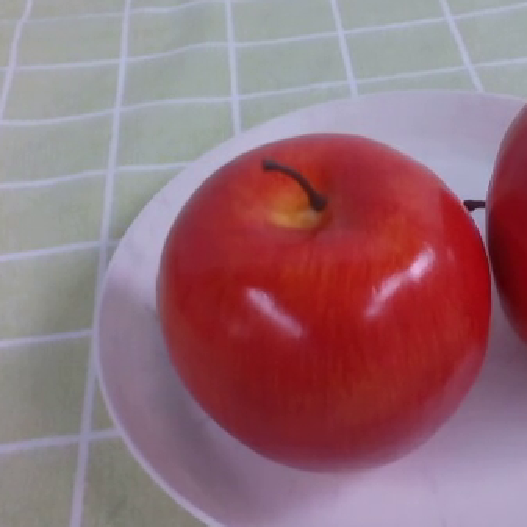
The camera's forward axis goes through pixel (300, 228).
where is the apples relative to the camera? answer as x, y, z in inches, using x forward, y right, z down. (7.9, 0.2, 0.6)
